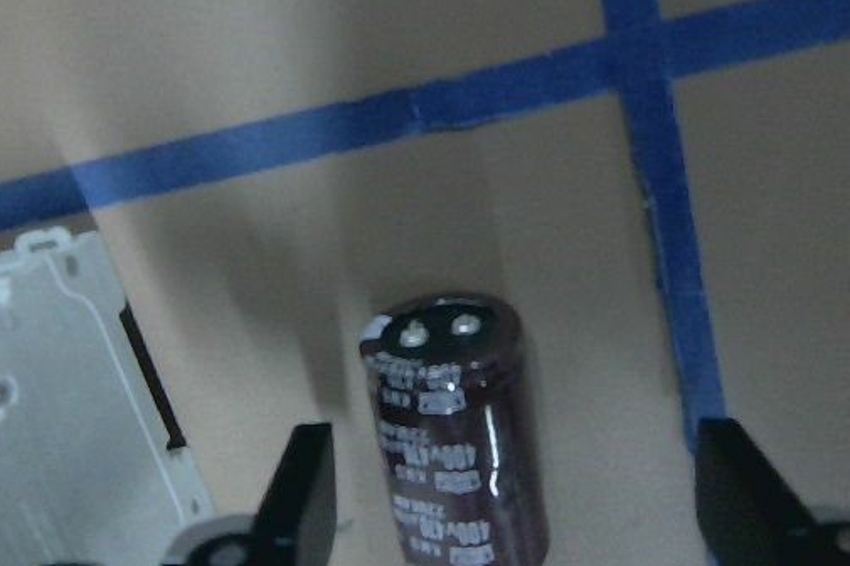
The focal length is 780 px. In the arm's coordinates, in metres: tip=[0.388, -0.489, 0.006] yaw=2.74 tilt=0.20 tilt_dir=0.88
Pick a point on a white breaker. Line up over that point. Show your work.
White breaker: pixel (7, 425)
Going straight down, the gripper lands at: (510, 454)
Error right in the image ≈ -0.079 m
Error up in the image ≈ 0.030 m
Image right, in the arm's axes = (cos(yaw), sin(yaw)) = (cos(2.74), sin(2.74)) = (-0.920, 0.391)
Image up, in the arm's axes = (-sin(yaw), cos(yaw)) = (-0.391, -0.920)
Move = error right × image right + error up × image up = -0.079 × (-0.920, 0.391) + 0.030 × (-0.391, -0.920) = (0.061, -0.058) m
Goal = tip + move = (0.388, -0.489) + (0.061, -0.058) = (0.449, -0.547) m
Length of the move = √(0.061² + (-0.058)²) = 0.084 m
Already lined up (within 0.02 m)? 0.084 ≥ 0.02, so no
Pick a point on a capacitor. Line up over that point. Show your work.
Capacitor: pixel (456, 433)
Going straight down, the gripper lands at: (510, 454)
Error right in the image ≈ -0.010 m
Error up in the image ≈ 0.021 m
Image right, in the arm's axes = (cos(yaw), sin(yaw)) = (cos(2.74), sin(2.74)) = (-0.920, 0.391)
Image up, in the arm's axes = (-sin(yaw), cos(yaw)) = (-0.391, -0.920)
Move = error right × image right + error up × image up = -0.010 × (-0.920, 0.391) + 0.021 × (-0.391, -0.920) = (0.001, -0.023) m
Goal = tip + move = (0.388, -0.489) + (0.001, -0.023) = (0.389, -0.512) m
Length of the move = √(0.001² + (-0.023)²) = 0.023 m
Already lined up (within 0.02 m)? 0.023 ≥ 0.02, so no
